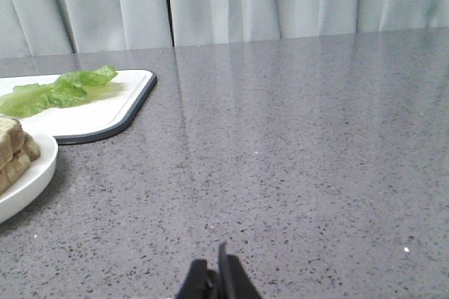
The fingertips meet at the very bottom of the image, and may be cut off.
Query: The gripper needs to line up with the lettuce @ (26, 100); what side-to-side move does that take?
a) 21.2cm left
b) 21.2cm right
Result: a
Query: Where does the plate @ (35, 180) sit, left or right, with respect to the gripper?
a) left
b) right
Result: a
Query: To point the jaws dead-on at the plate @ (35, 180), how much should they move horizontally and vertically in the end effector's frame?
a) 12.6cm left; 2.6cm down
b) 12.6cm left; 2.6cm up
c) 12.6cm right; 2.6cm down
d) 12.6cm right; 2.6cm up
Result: a
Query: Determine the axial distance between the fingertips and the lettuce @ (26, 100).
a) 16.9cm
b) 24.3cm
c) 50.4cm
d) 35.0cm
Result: d
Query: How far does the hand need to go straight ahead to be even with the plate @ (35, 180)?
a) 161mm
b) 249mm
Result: a
